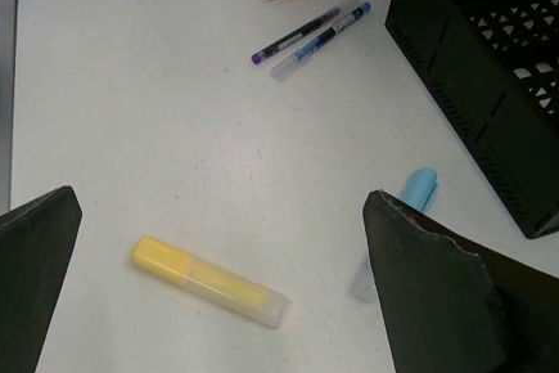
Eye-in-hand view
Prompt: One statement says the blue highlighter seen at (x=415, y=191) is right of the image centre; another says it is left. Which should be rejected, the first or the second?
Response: the second

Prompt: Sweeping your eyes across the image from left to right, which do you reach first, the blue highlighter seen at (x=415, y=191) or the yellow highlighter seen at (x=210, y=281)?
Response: the yellow highlighter

